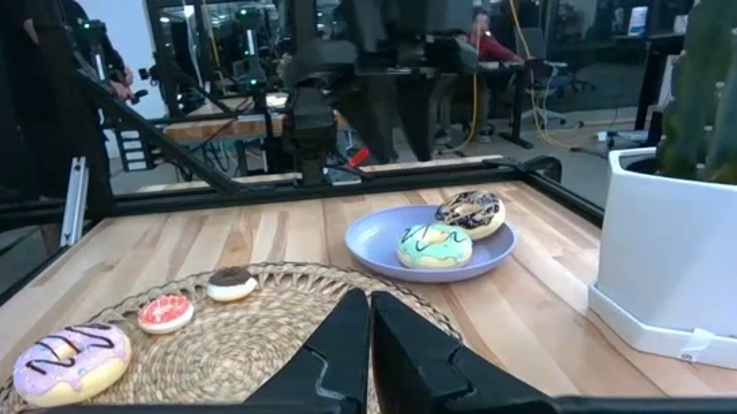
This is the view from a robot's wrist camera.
**Question:** If the end effector wanted to touch the donut at [71, 364], how should it shift along each of its own axes? Answer in a sentence.
**Answer:** Expressed in the hand's own frame, the displacement to the donut at [71, 364] is 208 mm to the left, 143 mm down and 175 mm forward.

